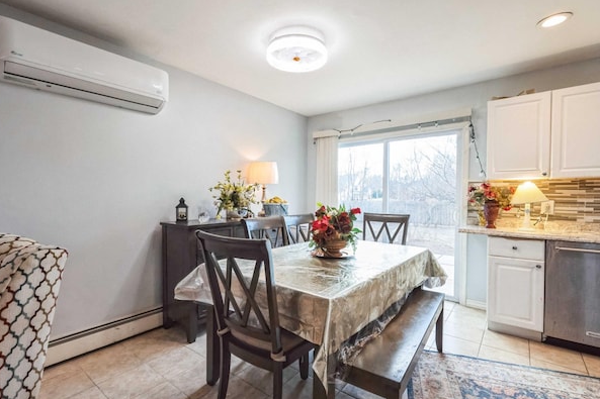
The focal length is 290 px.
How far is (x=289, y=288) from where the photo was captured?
4.20 feet

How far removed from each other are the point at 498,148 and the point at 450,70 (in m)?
0.89

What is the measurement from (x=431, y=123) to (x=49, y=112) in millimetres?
3602

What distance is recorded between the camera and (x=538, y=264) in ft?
7.83

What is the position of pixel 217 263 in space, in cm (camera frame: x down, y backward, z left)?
(32, -143, 42)

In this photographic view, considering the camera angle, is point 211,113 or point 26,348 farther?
point 211,113

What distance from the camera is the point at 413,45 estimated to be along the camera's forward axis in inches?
93.7

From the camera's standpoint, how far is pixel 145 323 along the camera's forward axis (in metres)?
2.48

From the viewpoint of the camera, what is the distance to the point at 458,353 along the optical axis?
2.24 metres

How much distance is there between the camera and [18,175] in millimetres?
1869

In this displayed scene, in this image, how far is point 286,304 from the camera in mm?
1282

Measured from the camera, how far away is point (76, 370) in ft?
6.31

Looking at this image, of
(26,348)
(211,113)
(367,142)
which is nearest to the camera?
(26,348)

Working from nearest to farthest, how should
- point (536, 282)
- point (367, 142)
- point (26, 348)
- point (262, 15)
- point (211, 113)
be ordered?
point (26, 348)
point (262, 15)
point (536, 282)
point (211, 113)
point (367, 142)

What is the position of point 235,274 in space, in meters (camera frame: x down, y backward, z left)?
(0.37, -1.40, 0.32)

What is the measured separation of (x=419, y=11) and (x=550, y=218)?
7.57 ft

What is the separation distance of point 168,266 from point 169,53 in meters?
1.87

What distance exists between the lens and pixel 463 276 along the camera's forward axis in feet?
10.6

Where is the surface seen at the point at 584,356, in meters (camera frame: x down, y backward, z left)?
(1.20, -2.22, -2.16)

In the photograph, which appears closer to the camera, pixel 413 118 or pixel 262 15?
pixel 262 15

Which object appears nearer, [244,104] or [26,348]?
[26,348]

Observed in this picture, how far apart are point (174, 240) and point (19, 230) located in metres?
1.00

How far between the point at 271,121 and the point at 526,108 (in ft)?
8.86
